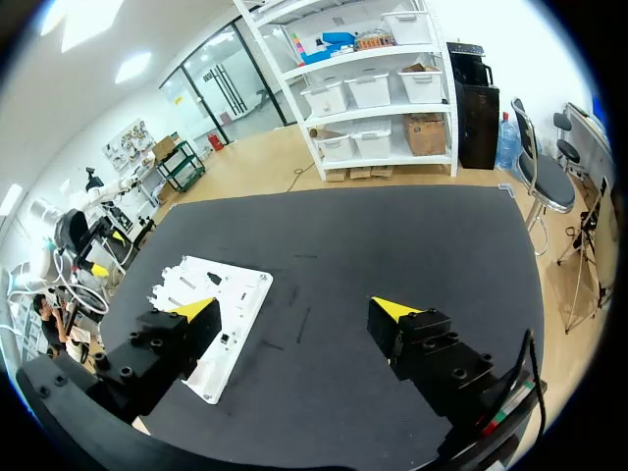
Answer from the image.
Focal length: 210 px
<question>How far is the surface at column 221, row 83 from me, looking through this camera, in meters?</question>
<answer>2.756 m</answer>
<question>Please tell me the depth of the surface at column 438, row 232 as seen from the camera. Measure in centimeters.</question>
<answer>28.6 cm</answer>
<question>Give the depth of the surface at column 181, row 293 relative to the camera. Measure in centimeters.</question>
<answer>40.7 cm</answer>
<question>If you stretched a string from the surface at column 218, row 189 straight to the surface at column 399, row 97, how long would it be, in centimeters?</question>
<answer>217.2 cm</answer>
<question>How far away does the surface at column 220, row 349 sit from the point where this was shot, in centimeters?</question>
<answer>28.4 cm</answer>
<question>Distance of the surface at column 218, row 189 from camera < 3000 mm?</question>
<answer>yes</answer>
